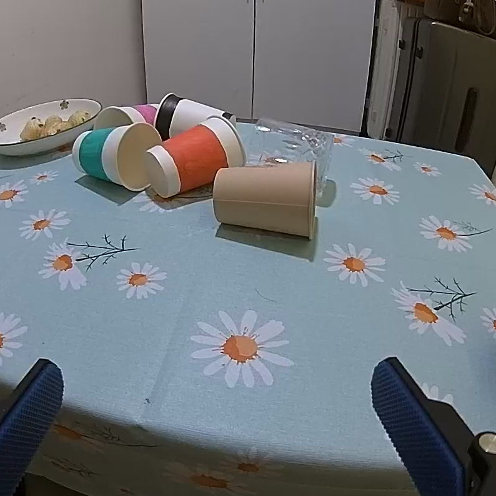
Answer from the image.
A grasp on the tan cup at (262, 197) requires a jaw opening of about 5cm.
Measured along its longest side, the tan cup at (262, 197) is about 9cm.
